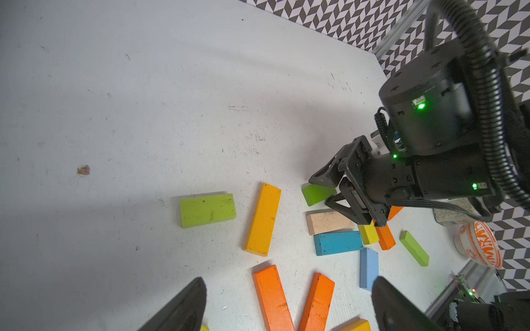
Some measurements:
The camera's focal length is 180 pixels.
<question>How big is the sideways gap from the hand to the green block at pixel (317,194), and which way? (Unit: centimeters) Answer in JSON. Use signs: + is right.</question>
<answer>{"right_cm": 6.4}</answer>
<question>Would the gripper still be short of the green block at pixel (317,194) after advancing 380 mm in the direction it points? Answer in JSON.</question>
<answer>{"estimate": false}</answer>
